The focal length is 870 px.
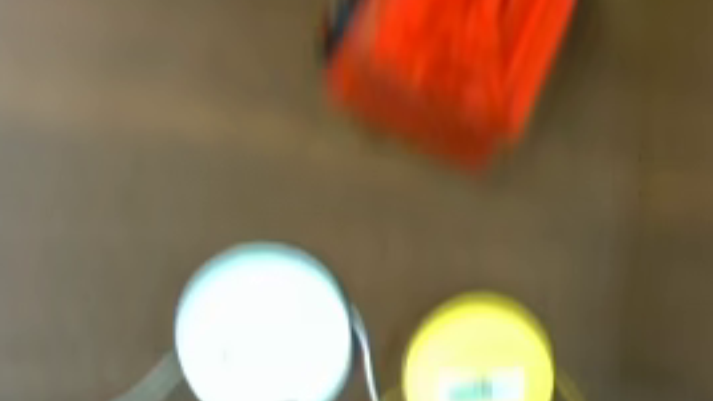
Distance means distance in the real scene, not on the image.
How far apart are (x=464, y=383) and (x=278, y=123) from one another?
0.327 ft

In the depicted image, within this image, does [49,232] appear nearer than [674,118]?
Yes

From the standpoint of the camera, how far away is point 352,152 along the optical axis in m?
0.281

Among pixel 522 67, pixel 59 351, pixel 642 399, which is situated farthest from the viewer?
pixel 642 399

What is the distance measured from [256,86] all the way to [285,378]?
3.52 inches

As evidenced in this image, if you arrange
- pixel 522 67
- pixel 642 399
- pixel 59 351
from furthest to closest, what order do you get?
pixel 642 399 → pixel 59 351 → pixel 522 67

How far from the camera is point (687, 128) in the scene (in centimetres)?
30.4

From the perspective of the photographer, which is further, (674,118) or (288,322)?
(674,118)

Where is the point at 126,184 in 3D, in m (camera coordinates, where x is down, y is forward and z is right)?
(-0.004, 0.268, -0.065)

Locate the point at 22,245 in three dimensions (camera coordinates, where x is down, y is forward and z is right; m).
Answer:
(0.014, 0.262, -0.092)

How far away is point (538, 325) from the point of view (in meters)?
0.287

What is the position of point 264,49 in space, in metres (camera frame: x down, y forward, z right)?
(-0.046, 0.279, -0.026)

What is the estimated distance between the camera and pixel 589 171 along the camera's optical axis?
29.5cm

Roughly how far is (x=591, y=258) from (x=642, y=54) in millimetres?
76

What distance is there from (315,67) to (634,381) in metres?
0.152

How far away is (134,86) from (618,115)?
158mm

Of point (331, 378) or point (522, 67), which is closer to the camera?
point (522, 67)

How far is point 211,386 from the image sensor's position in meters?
0.256

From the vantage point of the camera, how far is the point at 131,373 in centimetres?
26.4

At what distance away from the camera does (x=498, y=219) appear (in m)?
0.288

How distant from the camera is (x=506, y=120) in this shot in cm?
22.0

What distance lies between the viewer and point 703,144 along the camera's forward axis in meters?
0.305

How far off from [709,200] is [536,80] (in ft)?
0.390
